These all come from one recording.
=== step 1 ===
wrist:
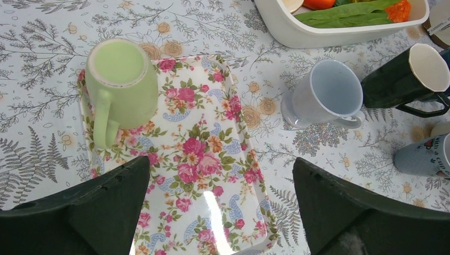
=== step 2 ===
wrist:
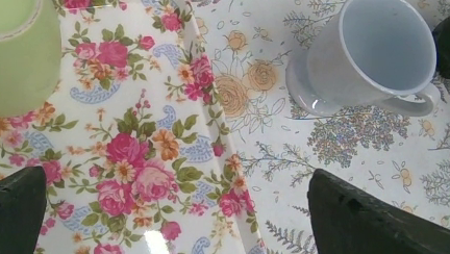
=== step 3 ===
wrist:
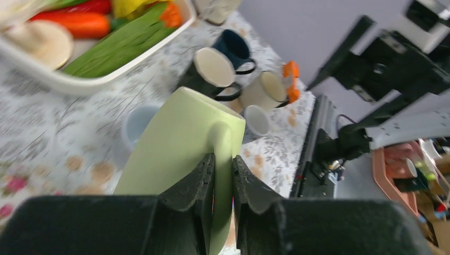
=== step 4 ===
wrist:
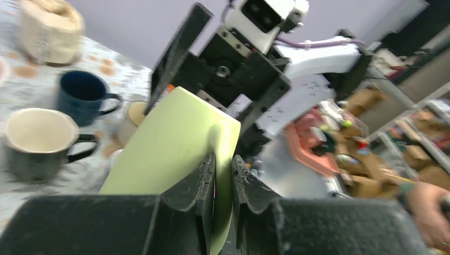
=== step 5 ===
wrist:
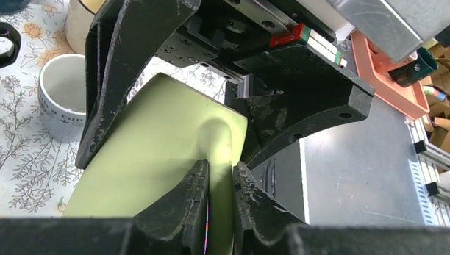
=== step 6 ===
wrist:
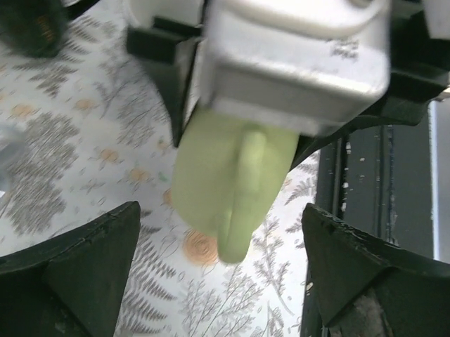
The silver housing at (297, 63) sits 0.062 meters from the camera.
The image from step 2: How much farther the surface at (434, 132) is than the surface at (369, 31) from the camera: 0.088 meters.
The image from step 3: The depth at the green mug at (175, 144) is 0.147 meters.
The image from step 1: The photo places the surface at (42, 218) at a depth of 0.061 meters.
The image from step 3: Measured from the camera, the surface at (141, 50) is 0.394 meters away.
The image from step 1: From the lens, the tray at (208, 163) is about 0.344 meters away.
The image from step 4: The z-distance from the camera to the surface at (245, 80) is 0.274 meters.
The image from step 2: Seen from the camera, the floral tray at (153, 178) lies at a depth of 0.342 meters.
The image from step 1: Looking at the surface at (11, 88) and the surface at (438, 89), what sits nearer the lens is the surface at (11, 88).
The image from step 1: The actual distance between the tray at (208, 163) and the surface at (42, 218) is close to 0.286 meters.
